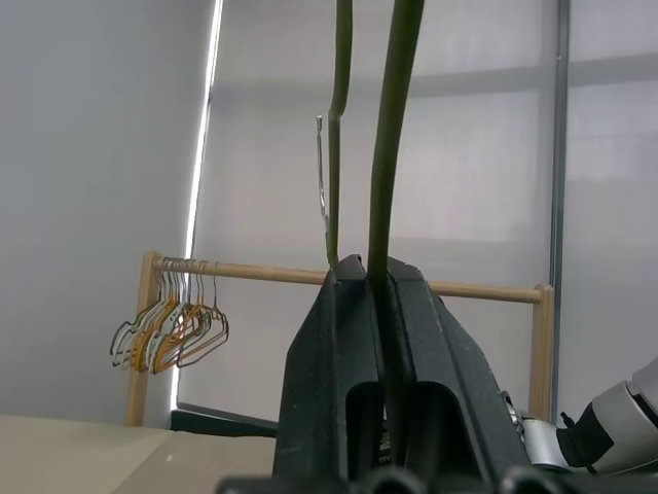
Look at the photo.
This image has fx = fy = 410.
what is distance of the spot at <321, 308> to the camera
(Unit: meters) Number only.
0.074

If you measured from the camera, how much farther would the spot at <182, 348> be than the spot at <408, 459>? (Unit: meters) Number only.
0.694

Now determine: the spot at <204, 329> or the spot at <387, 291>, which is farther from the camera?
spot at <204, 329>

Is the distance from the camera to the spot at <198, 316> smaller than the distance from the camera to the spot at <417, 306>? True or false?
False.

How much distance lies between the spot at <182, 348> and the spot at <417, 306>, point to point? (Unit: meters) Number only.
0.770

